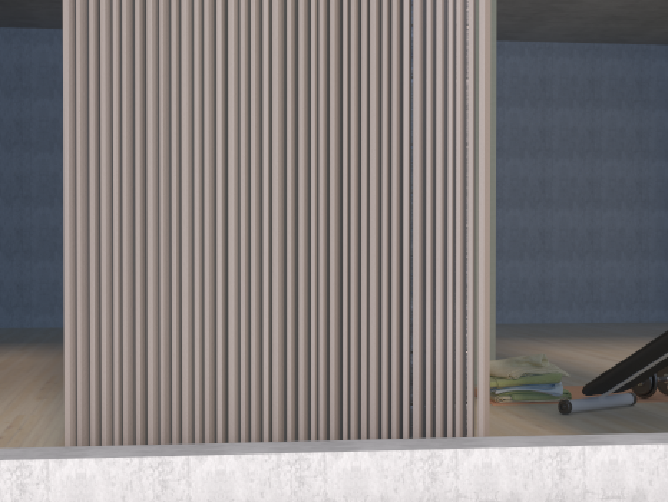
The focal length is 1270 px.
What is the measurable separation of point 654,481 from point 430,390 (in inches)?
24.5

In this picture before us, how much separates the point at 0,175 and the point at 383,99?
29.7ft

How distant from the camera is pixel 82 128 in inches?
129

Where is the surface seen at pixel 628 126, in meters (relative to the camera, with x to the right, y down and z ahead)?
(2.93, -1.23, 12.60)

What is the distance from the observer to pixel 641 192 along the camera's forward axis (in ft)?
41.4

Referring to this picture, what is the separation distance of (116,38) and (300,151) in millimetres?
548

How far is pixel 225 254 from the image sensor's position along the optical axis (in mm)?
3340

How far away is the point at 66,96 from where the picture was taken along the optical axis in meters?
3.25

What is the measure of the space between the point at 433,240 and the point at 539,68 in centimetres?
940

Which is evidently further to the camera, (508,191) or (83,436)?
(508,191)

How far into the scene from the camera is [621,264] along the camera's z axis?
12.6 meters

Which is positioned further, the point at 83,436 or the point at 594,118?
the point at 594,118

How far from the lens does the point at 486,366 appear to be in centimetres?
342

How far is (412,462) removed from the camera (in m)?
3.16

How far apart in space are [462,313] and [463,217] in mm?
259

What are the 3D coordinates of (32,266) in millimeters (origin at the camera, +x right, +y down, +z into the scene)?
(-2792, 141, 11855)

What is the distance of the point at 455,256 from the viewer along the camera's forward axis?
11.3 feet

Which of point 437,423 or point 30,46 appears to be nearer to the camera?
point 437,423

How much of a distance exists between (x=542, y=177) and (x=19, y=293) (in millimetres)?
5129

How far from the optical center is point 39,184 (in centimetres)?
1186

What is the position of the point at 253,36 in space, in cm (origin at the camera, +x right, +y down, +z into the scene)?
(-21, -56, 331)
